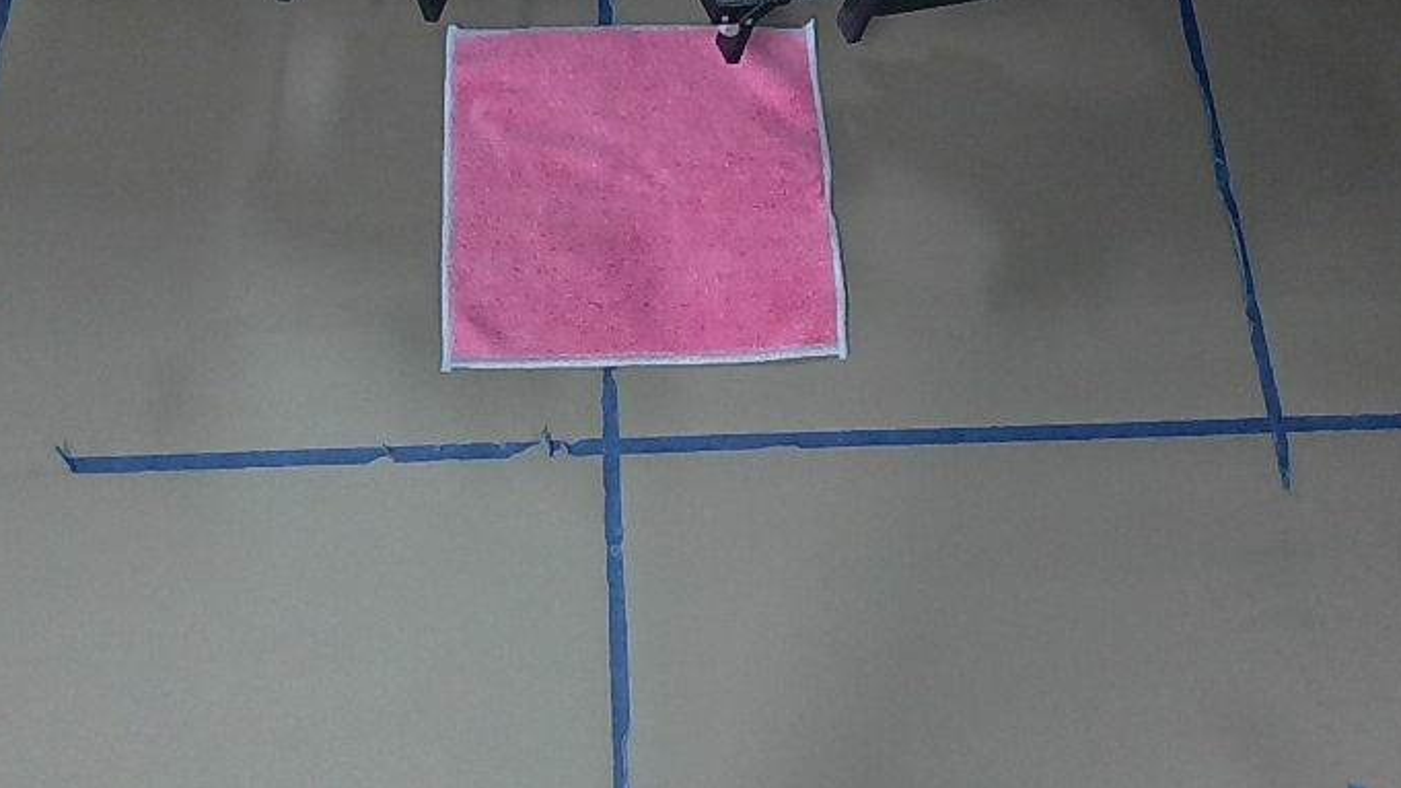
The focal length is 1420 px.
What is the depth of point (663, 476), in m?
0.827
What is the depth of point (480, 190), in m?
0.896
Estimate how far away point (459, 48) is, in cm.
94.0
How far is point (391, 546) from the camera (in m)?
0.807
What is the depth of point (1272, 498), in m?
0.840
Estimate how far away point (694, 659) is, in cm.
78.4
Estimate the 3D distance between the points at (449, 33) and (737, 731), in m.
0.483
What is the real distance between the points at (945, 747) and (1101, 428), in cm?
21.2
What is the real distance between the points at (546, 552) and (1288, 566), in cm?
42.7
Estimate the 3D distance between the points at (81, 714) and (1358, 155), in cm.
84.3
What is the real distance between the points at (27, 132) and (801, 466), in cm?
53.1
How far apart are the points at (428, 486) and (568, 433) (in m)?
0.086
